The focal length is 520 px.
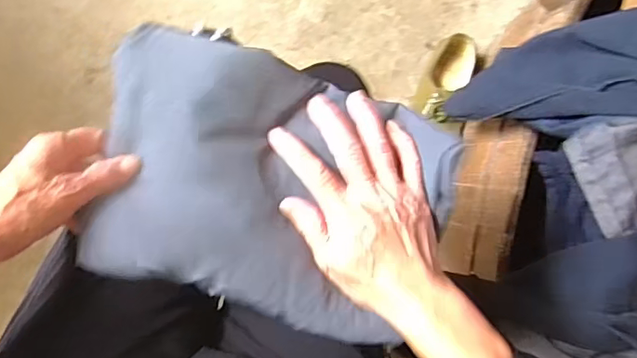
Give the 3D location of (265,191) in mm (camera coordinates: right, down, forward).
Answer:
(-41, 9, 399)

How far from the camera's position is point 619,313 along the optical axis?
59.3cm

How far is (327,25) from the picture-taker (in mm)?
970

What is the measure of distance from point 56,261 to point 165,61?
0.604 ft

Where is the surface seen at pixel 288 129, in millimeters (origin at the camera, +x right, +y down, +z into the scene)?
(-24, -38, 411)

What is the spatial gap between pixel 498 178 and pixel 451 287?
0.47 metres

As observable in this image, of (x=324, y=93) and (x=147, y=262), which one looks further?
(x=324, y=93)

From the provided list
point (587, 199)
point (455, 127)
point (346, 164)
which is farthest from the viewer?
point (455, 127)

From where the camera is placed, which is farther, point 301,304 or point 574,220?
point 574,220

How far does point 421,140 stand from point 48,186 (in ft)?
0.89

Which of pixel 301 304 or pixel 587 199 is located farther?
pixel 587 199

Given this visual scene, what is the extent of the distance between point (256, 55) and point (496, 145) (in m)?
0.55

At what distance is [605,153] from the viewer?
0.59m

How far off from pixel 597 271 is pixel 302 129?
38.3 centimetres

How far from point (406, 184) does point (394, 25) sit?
0.66 meters

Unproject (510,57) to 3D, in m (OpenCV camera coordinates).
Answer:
(0.241, -0.154, 0.702)

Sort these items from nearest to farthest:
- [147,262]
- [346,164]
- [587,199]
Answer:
[147,262] → [346,164] → [587,199]

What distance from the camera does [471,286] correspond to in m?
0.69

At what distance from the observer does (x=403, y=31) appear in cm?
99.5

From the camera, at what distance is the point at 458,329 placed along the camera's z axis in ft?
1.19

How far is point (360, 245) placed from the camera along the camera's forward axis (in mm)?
386

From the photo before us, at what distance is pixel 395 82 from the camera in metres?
1.00

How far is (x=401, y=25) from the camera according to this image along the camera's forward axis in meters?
0.99
